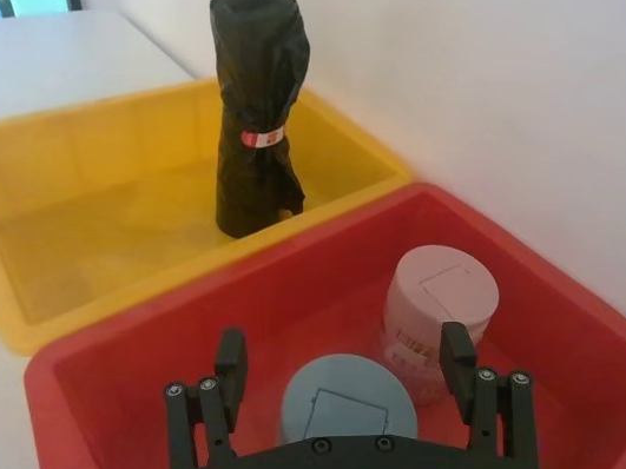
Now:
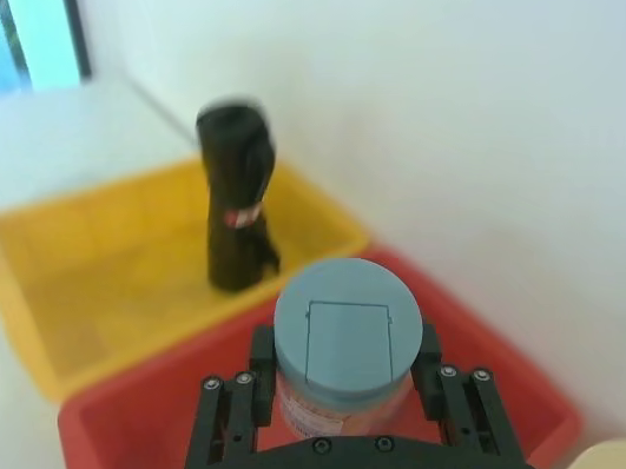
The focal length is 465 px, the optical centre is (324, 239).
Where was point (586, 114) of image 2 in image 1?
out of view
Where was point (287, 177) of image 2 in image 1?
[311, 101]
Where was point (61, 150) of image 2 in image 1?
[43, 76]
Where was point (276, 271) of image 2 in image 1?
[298, 209]
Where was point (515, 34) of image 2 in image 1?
out of view
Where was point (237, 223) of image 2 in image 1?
[257, 142]
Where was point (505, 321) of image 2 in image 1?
[586, 270]
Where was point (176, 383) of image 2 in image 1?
[179, 334]
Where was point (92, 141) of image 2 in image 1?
[80, 69]
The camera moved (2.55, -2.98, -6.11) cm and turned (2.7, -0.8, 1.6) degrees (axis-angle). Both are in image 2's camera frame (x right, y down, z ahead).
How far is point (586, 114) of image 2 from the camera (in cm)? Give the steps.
In image 1: out of view, so can't triangulate
Estimated depth ≈ 22.3 cm
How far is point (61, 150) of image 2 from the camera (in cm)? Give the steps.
In image 1: (43, 76)
Lens distortion: small
With the camera's turn undone = (43, 76) rotated by (-2.7, 0.8, -1.6) degrees = (52, 109)
Parallax in y = 109 - 150 = -41 px
Pixels from centre = 109 - 239 = -130 px
Depth = (focal length * move down - pixels from centre * move ahead) / parallax = (465 * (-2.98) - (-130) * (-6.11)) / (-41) = (-1385.7 - 794.3) / (-41) = -2180 / (-41) = 53.2 cm
